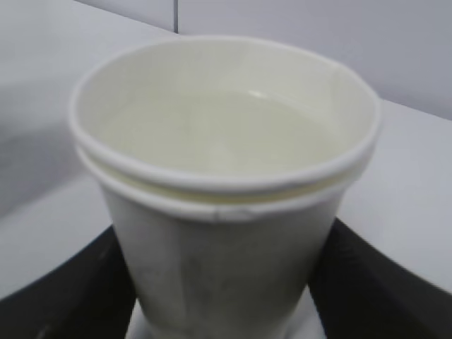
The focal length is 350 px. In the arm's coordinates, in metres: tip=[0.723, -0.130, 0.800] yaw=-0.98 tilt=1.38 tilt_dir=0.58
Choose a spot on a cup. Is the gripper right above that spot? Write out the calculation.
Cup: at (222, 243)
Spot straight below the gripper: (214, 289)
Gap right in the picture ≈ -0.005 m, ignoring height (the point only appears right of the landing spot because of the viewpoint)
Gap up in the picture ≈ -0.042 m, ignoring height (the point only appears above the landing spot because of the viewpoint)
Picture right, in the arm's axes = (cos(yaw), sin(yaw)) = (cos(-0.98), sin(-0.98)) = (0.557, -0.830)
Picture up, in the arm's axes = (-sin(yaw), cos(yaw)) = (0.830, 0.557)
Move = gap right × picture right + gap up × picture up = -0.005 × (0.557, -0.830) + (-0.042) × (0.830, 0.557) = (-0.038, -0.019) m
Target = tip + move = (0.723, -0.130) + (-0.038, -0.019) = (0.685, -0.149) m
Distance to move = √((-0.038)² + (-0.019)²) = 0.042 m
Lined up (within 0.02 m)? 0.042 ≥ 0.02, so no
